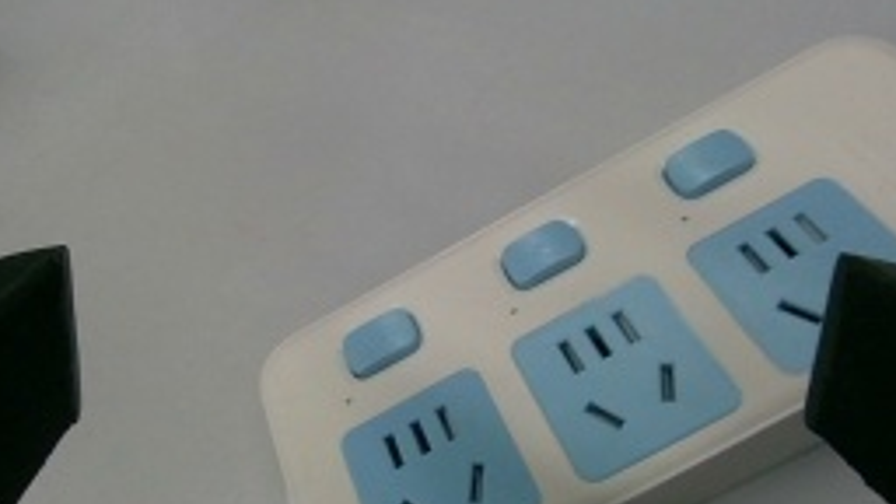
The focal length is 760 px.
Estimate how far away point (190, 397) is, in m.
0.23
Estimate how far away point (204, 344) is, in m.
0.24
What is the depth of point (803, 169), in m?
0.16
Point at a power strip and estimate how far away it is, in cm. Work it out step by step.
Location: (558, 383)
Edge pixels: (592, 172), (755, 473)
Apparent size = √((755 - 592)² + (473 - 172)²) = 342 px
Actual size ≈ 7.1 cm
Depth = focal length · actual size / apparent size = 760 · 7.1 / 342 = 15.8 cm
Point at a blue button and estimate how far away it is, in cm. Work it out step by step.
Location: (715, 159)
Edge pixels: (668, 183), (746, 144)
Apparent size = √((746 - 668)² + (183 - 144)²) = 87 px
Actual size ≈ 1.9 cm
Depth = focal length · actual size / apparent size = 760 · 1.9 / 87 = 16.6 cm
